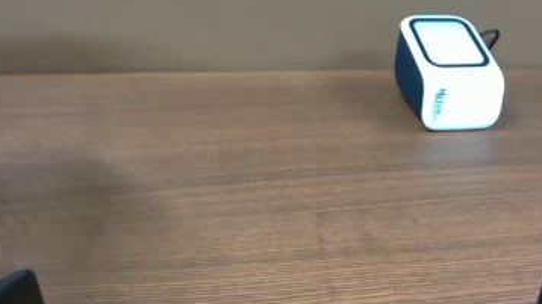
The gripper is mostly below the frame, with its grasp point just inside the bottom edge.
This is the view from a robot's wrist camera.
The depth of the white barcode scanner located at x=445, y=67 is 0.503 meters.
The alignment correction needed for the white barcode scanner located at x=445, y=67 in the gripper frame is 0.156 meters right and 0.099 meters down.
